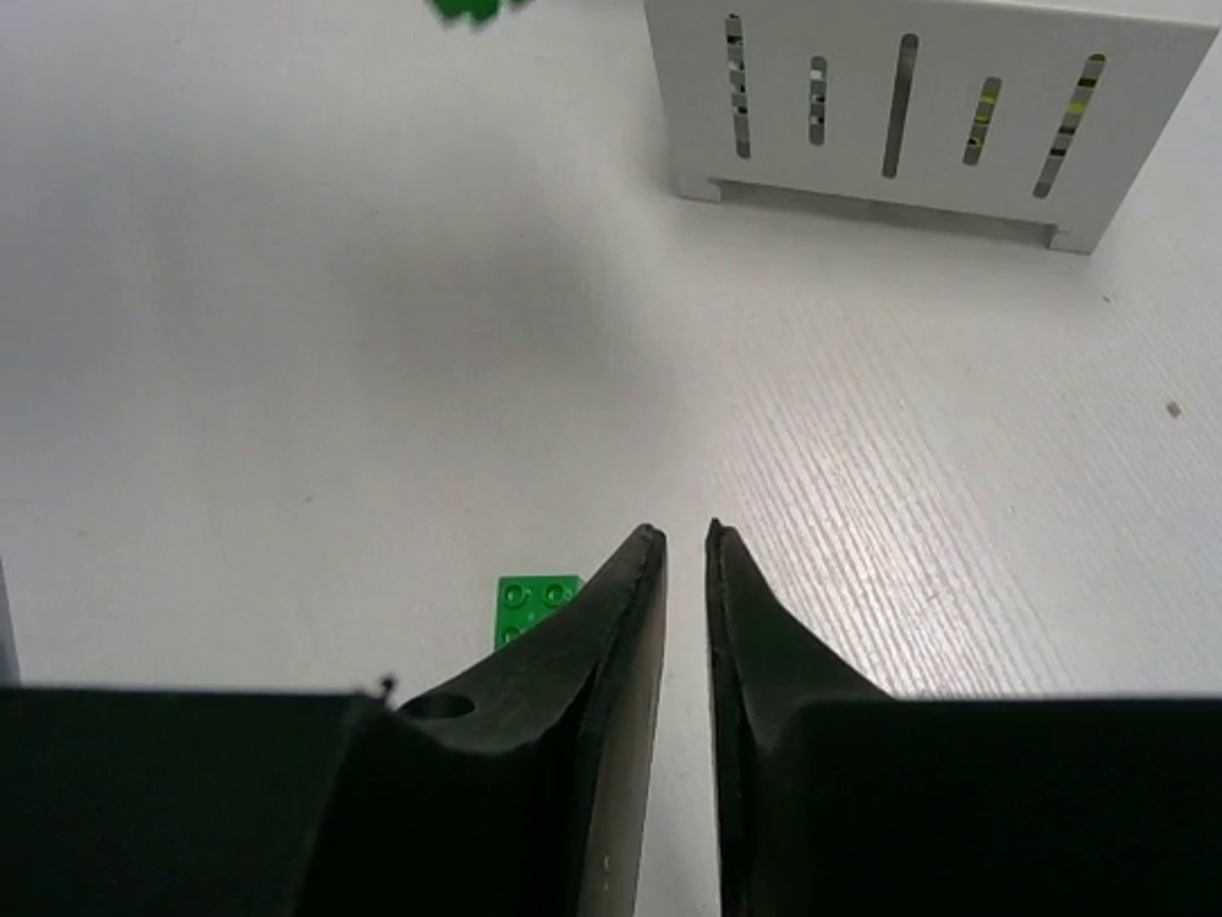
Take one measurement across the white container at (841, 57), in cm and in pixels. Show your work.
Real span ≈ 18.9 cm
Edges: (658, 73), (1193, 73)
Apparent span = 1193 − 658 = 535 px
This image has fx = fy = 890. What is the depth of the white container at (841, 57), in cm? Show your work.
Depth = focal length × real span ÷ apparent span = 890 × 18.9 ÷ 535 = 31.4 cm
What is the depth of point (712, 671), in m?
0.114
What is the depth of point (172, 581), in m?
0.372
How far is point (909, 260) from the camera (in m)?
0.397
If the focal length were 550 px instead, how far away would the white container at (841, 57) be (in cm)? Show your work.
Depth = focal length × real span ÷ apparent span = 550 × 18.9 ÷ 535 = 19.4 cm
